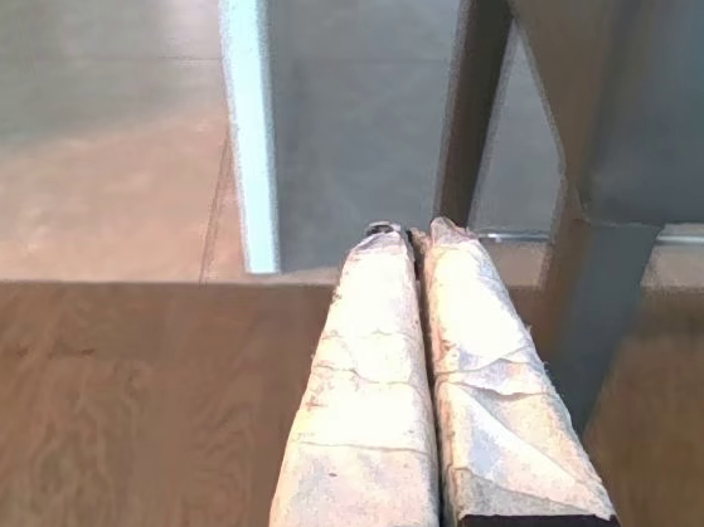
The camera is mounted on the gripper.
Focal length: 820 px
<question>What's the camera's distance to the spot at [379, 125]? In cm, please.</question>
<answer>135.3</answer>
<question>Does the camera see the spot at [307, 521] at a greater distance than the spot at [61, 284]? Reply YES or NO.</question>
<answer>NO.</answer>
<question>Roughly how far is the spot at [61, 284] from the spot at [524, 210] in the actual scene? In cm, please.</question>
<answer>65.4</answer>
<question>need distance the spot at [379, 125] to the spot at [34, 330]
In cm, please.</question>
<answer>64.0</answer>
